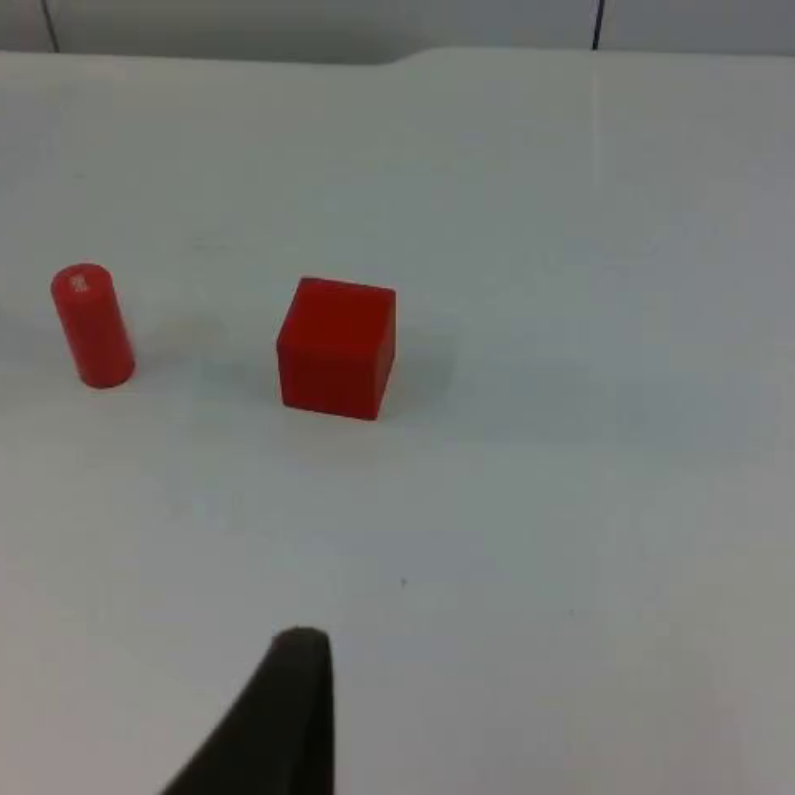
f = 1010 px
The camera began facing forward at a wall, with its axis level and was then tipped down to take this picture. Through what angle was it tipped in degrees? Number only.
48
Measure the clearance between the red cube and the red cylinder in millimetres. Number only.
81
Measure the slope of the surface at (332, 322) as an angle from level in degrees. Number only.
2
